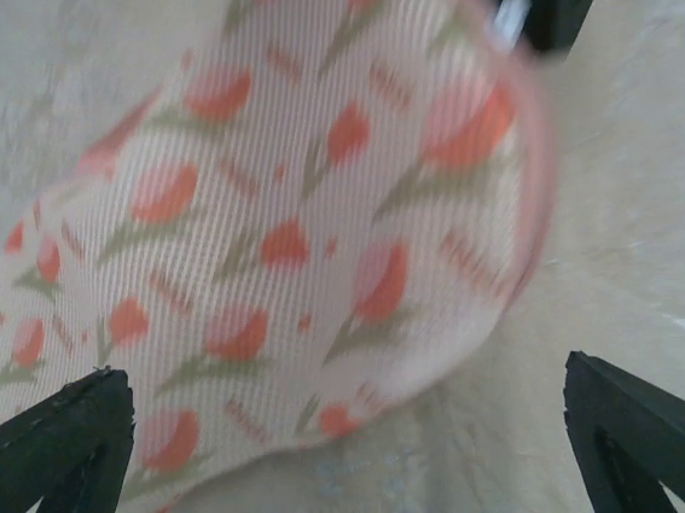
> Robot, is the laundry bag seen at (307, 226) under 2.5 in from your finger tips? Write 1 for yes and 0 for no.
0
